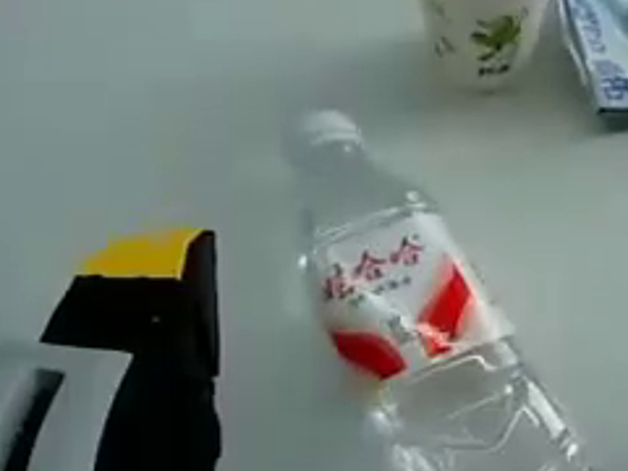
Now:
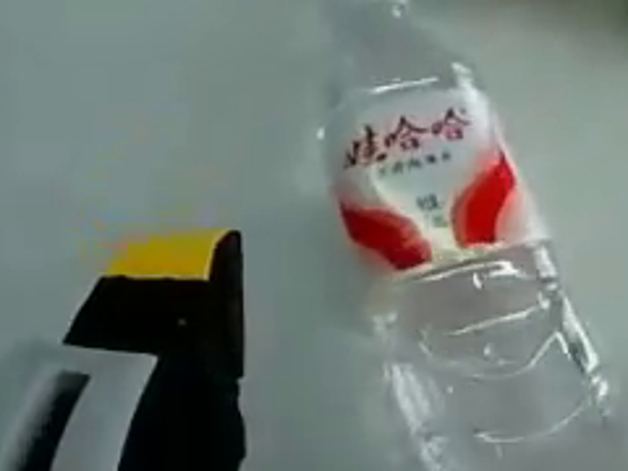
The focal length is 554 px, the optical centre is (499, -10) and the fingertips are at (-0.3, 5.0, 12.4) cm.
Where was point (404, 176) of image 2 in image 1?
[373, 302]
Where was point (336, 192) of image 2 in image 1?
[320, 316]
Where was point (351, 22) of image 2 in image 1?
[310, 160]
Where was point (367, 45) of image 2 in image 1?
[326, 183]
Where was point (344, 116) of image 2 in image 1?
[317, 251]
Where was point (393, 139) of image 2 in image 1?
[359, 273]
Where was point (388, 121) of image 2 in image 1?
[353, 257]
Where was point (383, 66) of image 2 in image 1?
[343, 204]
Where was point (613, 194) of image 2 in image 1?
[573, 272]
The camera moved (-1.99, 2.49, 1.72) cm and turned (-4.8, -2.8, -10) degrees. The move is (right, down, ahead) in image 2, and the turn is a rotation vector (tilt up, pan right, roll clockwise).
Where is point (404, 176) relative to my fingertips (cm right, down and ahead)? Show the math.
Same point in image 1: (373, 302)
Lens distortion: too large to triangulate
Depth by eye ~ 12.9 cm
Right of the camera ~ -2.3 cm
Down from the camera ~ 4.5 cm
From the fingertips = (right, down, depth) - fingertips = (-2.3, 4.5, 12.9) - (-0.3, 5.0, 12.4) = (-2.0, -0.5, 0.5) cm
Would closing now pinch that exact spot? maybe
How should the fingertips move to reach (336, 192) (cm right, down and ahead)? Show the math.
Same point in image 1: (320, 316)
Lens distortion: too large to triangulate
Depth by eye ~ 13.3 cm
Right of the camera ~ -4.3 cm
Down from the camera ~ 5.3 cm
From the fingertips = (right, down, depth) - fingertips = (-4.3, 5.3, 13.3) - (-0.3, 5.0, 12.4) = (-4.0, 0.3, 0.9) cm
Would closing now pinch that exact spot? maybe
